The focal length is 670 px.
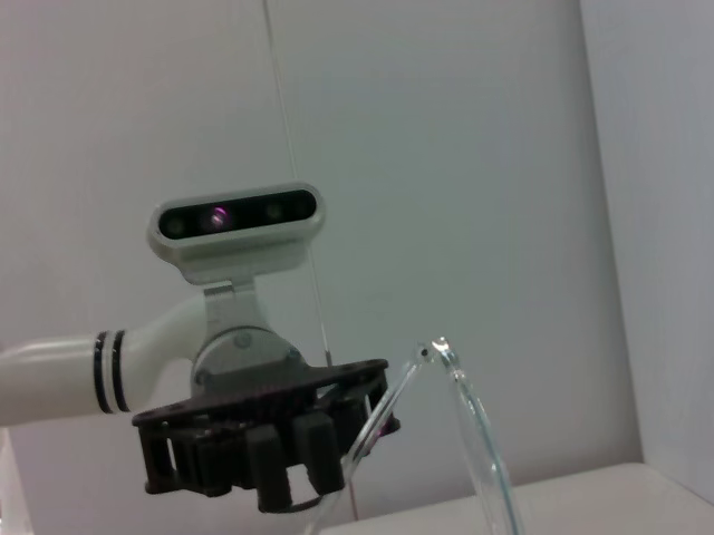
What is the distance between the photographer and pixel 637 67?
66.2 cm

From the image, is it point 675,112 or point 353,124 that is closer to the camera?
point 675,112

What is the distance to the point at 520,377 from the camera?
830 mm

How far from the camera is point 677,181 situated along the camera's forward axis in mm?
634

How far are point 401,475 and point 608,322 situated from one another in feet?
1.025

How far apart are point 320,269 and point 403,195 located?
0.133 metres

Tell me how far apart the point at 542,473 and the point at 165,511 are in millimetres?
463

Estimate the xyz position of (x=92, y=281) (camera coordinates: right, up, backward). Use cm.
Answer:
(-31.9, -1.4, -79.8)

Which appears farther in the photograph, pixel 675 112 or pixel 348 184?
pixel 348 184

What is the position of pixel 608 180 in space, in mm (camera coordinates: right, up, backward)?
(270, 99, -753)

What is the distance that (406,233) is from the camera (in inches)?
31.99

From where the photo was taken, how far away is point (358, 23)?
0.783 meters

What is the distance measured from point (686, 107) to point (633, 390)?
1.221 feet

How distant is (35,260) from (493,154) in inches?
21.70

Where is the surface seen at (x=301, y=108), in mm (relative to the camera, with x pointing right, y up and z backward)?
(-73, 188, -791)

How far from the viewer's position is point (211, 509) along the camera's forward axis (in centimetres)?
82.7

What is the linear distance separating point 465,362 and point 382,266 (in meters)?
0.157

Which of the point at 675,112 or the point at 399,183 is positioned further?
the point at 399,183

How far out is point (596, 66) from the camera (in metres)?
0.737

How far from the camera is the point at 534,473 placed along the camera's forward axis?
2.766 ft

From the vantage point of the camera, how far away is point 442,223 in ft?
2.671
